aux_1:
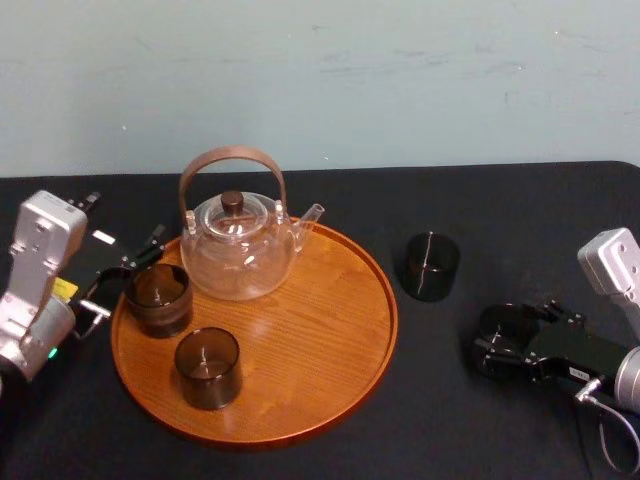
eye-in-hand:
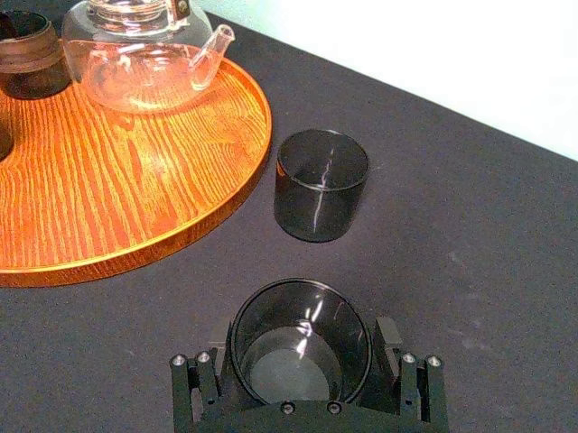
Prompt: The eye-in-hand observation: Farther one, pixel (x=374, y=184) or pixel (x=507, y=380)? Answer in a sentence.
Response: I think pixel (x=374, y=184).

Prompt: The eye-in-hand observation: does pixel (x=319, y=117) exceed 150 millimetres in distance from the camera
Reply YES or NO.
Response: YES

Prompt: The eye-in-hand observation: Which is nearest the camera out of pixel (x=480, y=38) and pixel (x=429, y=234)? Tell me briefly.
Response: Going with pixel (x=429, y=234).

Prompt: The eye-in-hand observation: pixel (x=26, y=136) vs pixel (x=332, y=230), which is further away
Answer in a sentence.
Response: Pixel (x=26, y=136), it's more distant.

